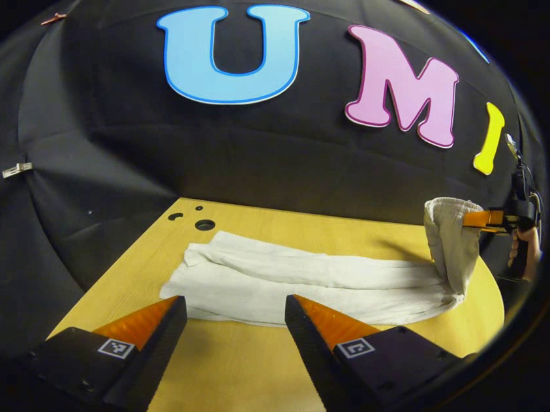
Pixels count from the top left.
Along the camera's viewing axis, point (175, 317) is 107 mm out.
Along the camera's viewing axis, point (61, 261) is 426 mm out.
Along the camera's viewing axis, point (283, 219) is 624 mm out.
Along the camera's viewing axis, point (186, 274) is 367 mm out.
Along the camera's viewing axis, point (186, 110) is 408 mm out.
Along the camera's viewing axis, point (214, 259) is 416 mm out.
